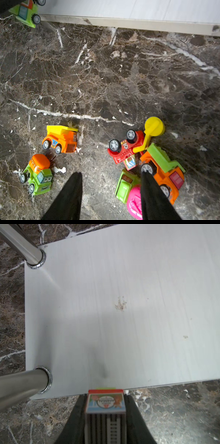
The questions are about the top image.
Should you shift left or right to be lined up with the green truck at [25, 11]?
left

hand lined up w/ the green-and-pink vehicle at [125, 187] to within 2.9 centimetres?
nope

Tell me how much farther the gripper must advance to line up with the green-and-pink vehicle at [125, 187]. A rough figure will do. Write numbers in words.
three centimetres

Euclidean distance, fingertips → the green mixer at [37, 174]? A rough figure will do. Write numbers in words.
seventeen centimetres

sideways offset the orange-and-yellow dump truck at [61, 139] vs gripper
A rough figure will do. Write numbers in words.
left: seven centimetres

